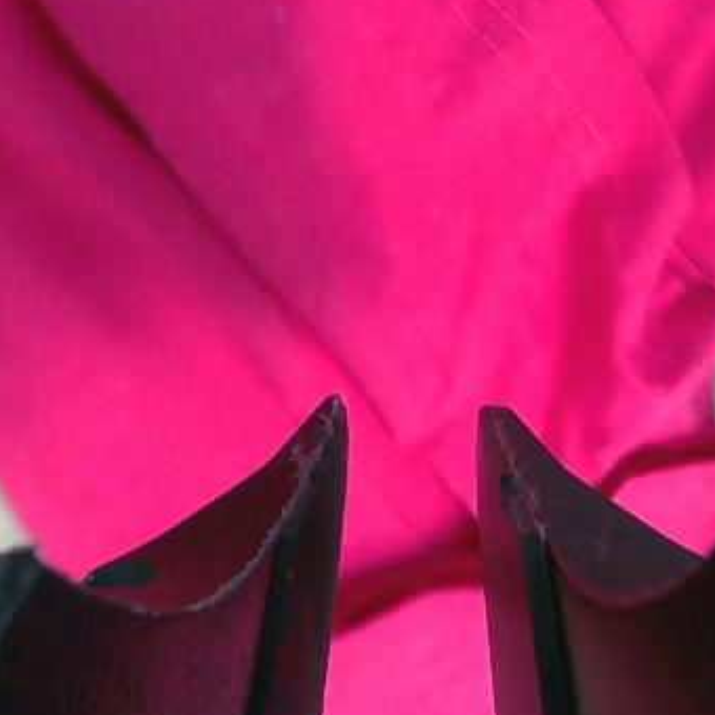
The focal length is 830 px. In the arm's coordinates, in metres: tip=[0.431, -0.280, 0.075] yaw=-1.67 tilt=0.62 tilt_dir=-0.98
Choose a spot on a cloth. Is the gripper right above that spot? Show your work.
Cloth: at (207, 118)
Where the gripper would land: (320, 309)
Gap right in the picture ≈ -0.020 m
Gap up in the picture ≈ 0.046 m
Picture right, in the arm's axes = (cos(yaw), sin(yaw)) = (cos(-1.67), sin(-1.67)) = (-0.099, -0.995)
Picture up, in the arm's axes = (-sin(yaw), cos(yaw)) = (0.995, -0.099)
Move = gap right · picture right + gap up · picture up = -0.020 · (-0.099, -0.995) + 0.046 · (0.995, -0.099) = (0.048, 0.015) m
New position = tip + move = (0.431, -0.280) + (0.048, 0.015) = (0.479, -0.265) m
Distance to move = √(0.048² + 0.015²) = 0.050 m
Lined up (within 0.02 m)? 0.050 ≥ 0.02, so no
